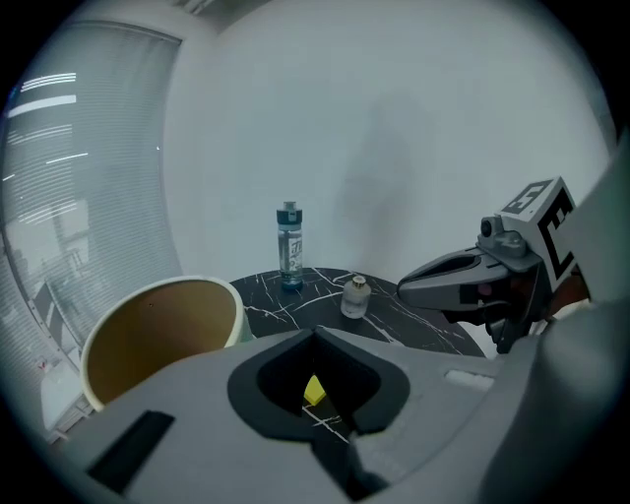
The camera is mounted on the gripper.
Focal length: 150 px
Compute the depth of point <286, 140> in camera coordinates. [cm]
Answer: 56.8
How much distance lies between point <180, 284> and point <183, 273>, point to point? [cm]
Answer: 110.0
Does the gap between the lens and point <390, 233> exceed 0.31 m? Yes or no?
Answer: yes
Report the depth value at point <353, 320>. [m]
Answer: 0.342
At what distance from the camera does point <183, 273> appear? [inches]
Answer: 35.4
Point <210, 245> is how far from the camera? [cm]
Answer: 97.8
